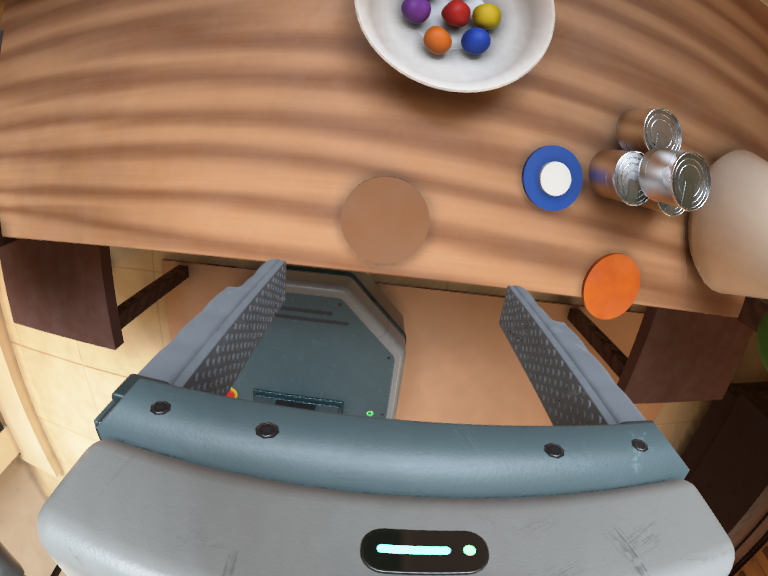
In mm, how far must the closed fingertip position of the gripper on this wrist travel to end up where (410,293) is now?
969

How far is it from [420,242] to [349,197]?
0.085 metres

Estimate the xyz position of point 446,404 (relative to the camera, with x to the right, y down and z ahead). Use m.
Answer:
(0.223, 0.417, 1.324)

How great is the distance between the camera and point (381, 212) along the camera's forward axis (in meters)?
0.381

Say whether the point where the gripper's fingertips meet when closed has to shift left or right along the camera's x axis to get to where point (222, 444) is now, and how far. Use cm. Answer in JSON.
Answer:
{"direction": "left", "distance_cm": 3.6}

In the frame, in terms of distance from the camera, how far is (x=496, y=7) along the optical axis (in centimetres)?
28.6

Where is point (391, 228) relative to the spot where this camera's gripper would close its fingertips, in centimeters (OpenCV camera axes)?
(0.1, -6.3, 17.8)

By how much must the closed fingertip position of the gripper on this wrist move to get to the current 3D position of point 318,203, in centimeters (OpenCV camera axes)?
(-7.4, -9.0, 17.8)

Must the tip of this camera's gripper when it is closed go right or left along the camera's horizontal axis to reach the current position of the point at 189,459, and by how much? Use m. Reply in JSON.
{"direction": "left", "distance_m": 0.042}

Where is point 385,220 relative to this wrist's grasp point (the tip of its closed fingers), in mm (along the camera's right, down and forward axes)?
(-5, -71, 176)

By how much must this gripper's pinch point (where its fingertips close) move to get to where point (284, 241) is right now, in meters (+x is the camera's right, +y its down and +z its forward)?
(-0.113, -0.052, 0.193)

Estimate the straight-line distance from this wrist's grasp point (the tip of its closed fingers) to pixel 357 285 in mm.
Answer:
767

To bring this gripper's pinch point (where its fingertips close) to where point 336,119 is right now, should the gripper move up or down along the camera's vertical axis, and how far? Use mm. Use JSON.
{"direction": "up", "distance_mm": 170}

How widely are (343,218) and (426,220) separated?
84 mm

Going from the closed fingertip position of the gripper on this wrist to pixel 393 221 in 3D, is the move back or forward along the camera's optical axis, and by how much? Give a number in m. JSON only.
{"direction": "forward", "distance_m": 0.176}

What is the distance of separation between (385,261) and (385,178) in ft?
0.281

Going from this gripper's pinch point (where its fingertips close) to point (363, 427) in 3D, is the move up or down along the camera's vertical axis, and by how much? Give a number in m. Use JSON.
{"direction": "down", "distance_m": 0.025}

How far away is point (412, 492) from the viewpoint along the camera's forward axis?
60 mm

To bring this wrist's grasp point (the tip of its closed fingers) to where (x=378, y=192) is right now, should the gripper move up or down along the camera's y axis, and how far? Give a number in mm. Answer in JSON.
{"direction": "up", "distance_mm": 97}

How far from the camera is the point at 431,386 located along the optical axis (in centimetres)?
129.6
